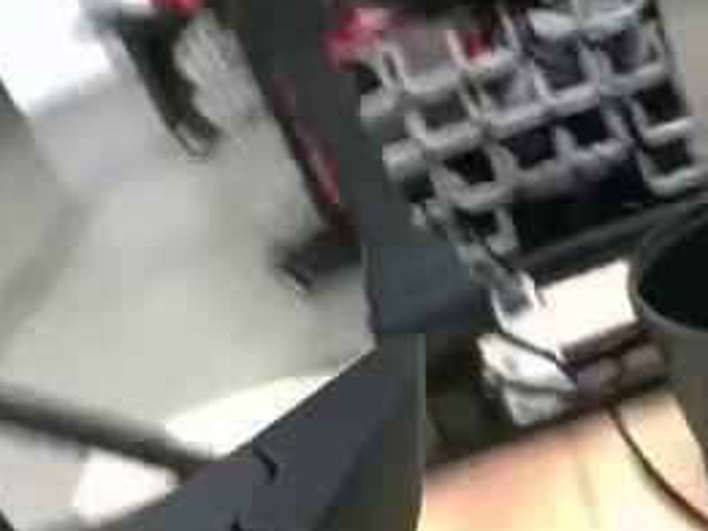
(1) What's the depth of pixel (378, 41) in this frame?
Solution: I'd say 2.141 m.
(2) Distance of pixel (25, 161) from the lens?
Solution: I'd estimate 5.453 m.
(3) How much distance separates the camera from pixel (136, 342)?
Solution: Roughly 2.962 m from the viewpoint.
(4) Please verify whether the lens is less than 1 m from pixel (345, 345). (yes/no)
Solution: No
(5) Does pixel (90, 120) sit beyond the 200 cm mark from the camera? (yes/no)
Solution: Yes
